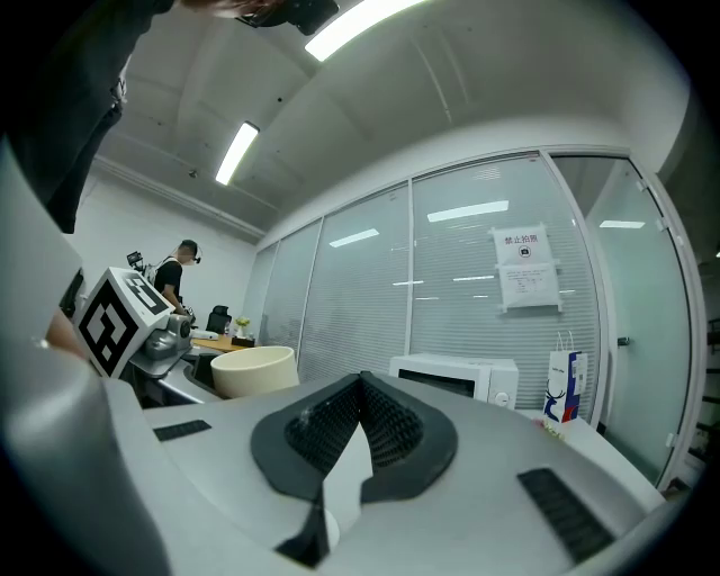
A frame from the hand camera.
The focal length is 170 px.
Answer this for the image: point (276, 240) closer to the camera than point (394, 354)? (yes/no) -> No.
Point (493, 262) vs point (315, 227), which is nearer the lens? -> Point (493, 262).
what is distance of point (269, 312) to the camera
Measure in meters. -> About 2.23 m.
